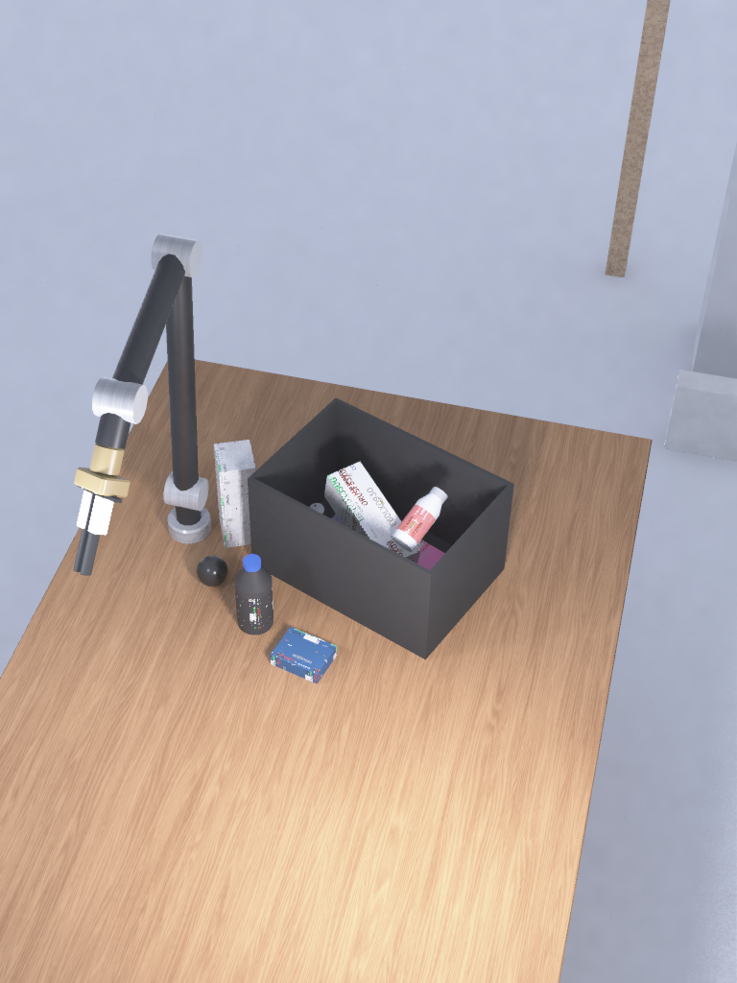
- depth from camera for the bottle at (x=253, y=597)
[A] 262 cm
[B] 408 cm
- [A]
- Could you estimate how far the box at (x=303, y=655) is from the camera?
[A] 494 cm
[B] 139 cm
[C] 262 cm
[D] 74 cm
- [C]
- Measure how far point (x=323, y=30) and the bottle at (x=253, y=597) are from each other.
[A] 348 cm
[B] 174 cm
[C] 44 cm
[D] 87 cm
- [A]
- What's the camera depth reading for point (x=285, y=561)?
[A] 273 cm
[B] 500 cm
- [A]
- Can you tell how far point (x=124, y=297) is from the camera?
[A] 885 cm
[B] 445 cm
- [B]
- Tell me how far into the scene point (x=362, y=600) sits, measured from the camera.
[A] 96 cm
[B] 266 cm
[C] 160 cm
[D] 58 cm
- [B]
